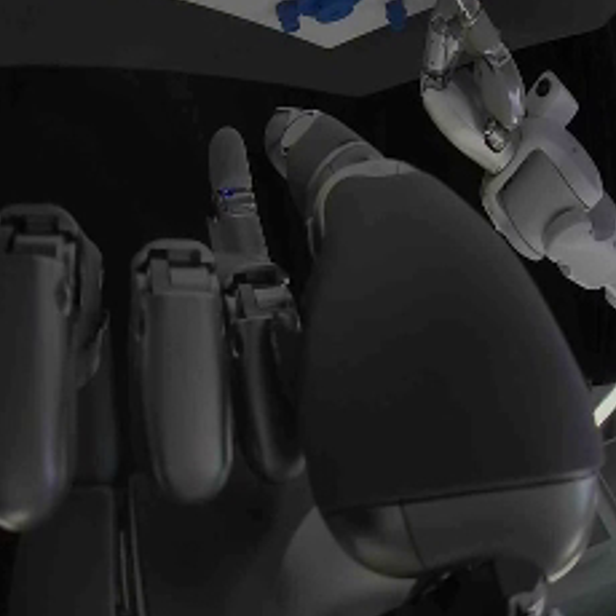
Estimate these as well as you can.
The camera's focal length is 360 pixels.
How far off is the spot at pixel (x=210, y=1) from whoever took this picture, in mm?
230
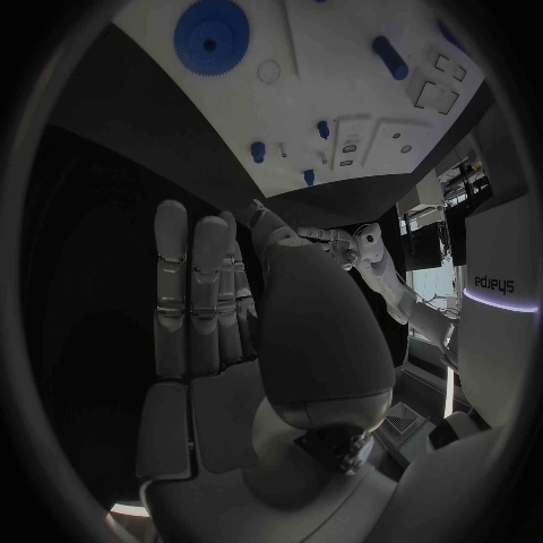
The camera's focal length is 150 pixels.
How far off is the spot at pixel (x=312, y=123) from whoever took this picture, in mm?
168
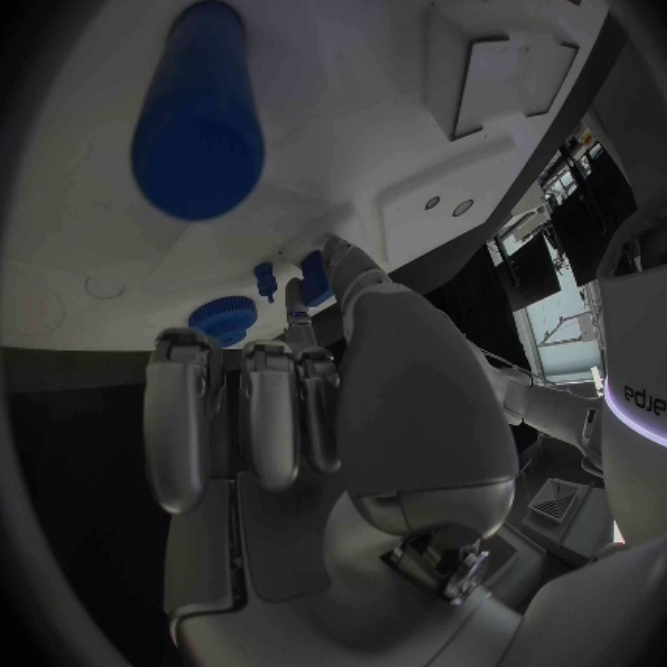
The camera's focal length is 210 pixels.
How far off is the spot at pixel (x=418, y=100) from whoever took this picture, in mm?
63
